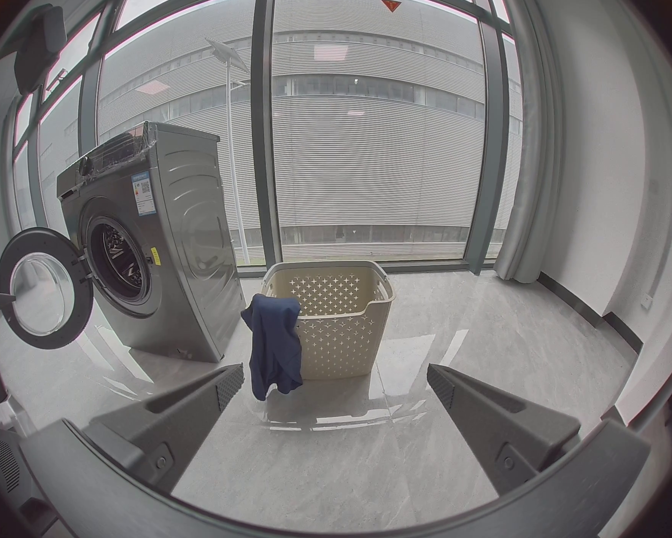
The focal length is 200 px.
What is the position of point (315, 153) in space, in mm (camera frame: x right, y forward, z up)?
(-114, 1040, 669)

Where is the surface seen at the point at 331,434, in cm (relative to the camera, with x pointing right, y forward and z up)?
(-1.0, 47.5, -48.7)

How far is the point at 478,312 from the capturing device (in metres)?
0.96

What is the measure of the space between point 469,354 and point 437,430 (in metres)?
0.39

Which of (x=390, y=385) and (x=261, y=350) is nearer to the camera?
(x=261, y=350)

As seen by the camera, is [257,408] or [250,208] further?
[250,208]

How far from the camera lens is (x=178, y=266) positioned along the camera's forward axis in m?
0.47

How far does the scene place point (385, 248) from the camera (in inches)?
53.83

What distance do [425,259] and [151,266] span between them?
159.0 centimetres

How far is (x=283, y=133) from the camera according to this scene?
0.96 m

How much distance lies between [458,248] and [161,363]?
199.9 centimetres

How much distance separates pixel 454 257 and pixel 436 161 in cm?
75.9

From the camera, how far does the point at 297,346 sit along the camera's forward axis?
0.50 meters

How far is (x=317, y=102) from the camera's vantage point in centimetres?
90.1

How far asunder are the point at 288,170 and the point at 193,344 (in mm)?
1013

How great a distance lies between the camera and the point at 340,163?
1.08 m

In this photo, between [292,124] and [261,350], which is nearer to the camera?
[261,350]

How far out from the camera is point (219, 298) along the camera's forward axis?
0.70m

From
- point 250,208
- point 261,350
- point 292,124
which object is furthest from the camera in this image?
point 250,208

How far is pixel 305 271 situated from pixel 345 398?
1.517ft

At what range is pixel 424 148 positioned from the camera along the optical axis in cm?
106.8

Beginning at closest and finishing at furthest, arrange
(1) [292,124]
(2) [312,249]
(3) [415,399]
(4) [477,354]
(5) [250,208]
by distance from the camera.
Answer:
(3) [415,399]
(4) [477,354]
(1) [292,124]
(5) [250,208]
(2) [312,249]

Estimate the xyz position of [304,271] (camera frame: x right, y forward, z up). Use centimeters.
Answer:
(-11.2, 70.5, -0.9)
